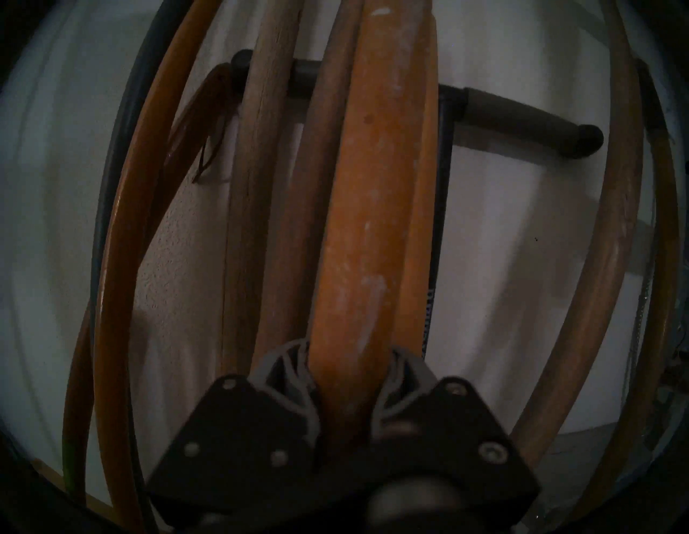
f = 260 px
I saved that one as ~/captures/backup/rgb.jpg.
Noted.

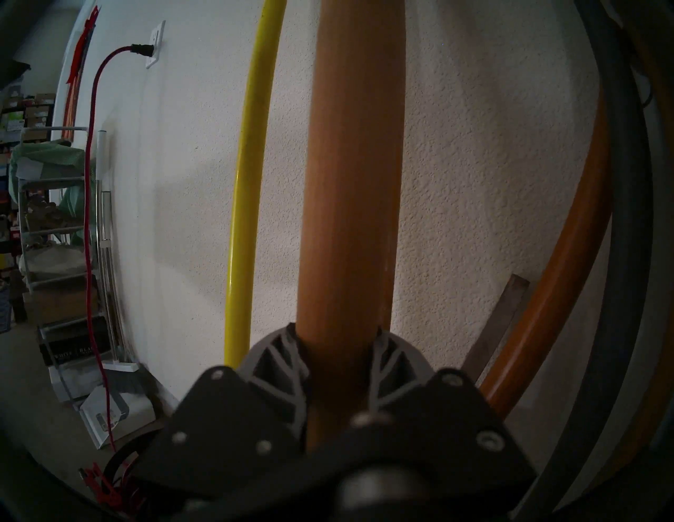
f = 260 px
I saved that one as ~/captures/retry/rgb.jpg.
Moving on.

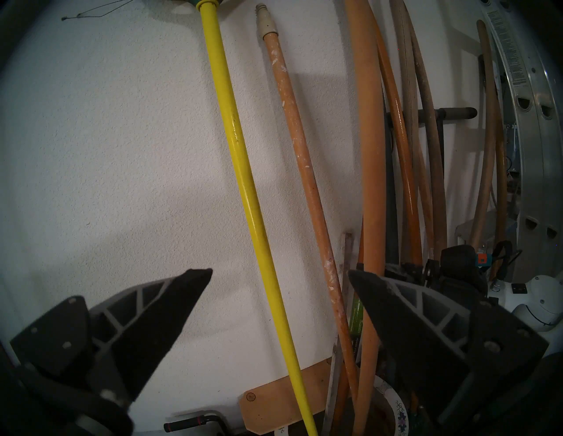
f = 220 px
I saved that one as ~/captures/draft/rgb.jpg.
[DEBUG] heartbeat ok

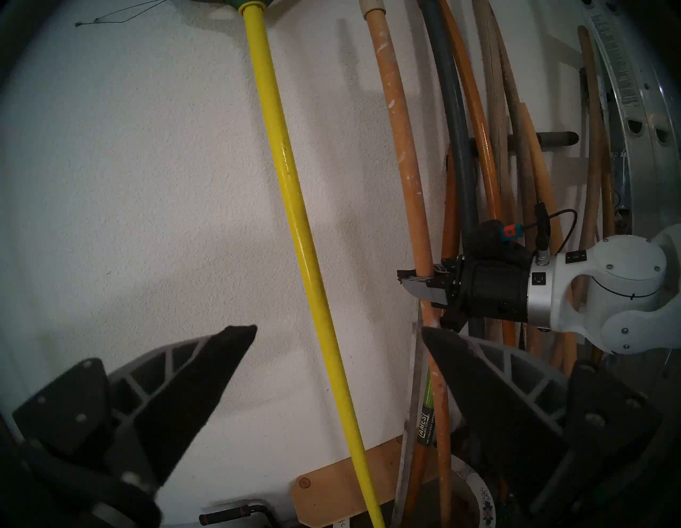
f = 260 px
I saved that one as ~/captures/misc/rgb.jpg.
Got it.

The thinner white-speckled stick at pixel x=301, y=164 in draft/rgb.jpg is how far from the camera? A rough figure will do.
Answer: Approximately 348 mm.
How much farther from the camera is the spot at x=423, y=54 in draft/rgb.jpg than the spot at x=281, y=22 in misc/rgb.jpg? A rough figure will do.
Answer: 148 mm.
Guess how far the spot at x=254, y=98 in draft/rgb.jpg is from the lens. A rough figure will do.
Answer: Approximately 373 mm.
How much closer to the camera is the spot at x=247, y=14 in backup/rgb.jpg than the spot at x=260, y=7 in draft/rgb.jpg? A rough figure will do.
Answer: 86 mm.
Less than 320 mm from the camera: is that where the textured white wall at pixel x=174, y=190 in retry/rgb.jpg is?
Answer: No.
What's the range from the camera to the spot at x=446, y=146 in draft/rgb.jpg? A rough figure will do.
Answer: Approximately 581 mm.
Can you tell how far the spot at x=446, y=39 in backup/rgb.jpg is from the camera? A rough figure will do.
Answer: Approximately 245 mm.
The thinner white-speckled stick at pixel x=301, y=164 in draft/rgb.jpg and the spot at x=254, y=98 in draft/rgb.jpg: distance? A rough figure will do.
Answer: Approximately 155 mm.
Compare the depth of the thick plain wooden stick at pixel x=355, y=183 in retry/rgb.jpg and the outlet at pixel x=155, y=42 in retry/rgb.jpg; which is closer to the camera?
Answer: The thick plain wooden stick.
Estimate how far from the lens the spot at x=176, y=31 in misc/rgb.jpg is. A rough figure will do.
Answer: Approximately 276 mm.
